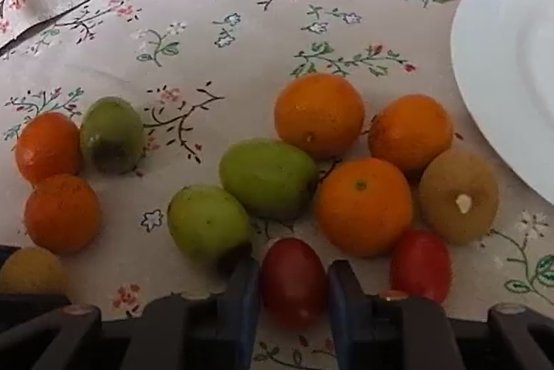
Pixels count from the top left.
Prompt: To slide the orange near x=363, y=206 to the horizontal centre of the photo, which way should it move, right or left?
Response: left

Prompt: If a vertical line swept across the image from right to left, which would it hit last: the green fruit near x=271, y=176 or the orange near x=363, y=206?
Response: the green fruit

